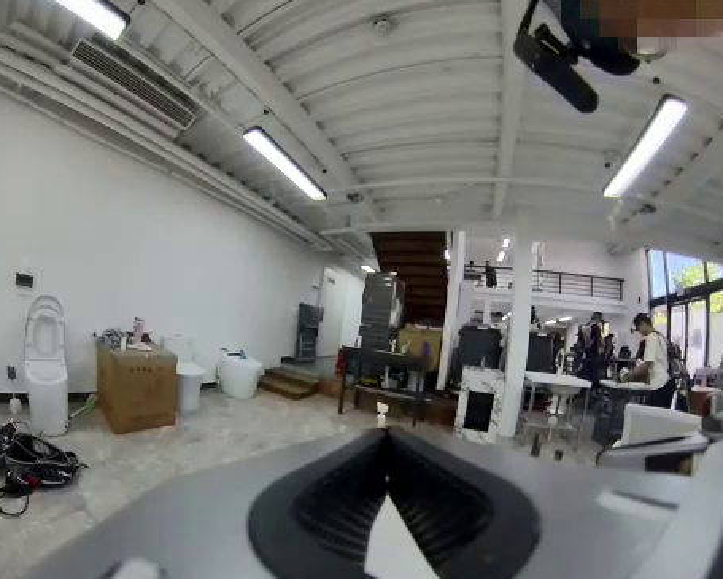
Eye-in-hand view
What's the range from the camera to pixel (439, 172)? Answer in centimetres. The distance from the camera to pixel (439, 172) is 242.8 centimetres.
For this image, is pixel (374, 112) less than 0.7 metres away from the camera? No.
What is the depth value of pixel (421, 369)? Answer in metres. The range from the camera to pixel (421, 369) is 2.517 metres.
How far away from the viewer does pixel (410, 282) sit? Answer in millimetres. Seen from the camera, pixel (410, 282) lies at a depth of 4500 millimetres.
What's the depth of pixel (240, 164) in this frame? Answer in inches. In this image, the depth of pixel (240, 164) is roughly 106.4 inches.
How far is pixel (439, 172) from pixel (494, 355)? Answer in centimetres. Pixel (494, 355) lies at a distance from pixel (439, 172) of about 233.1 centimetres.
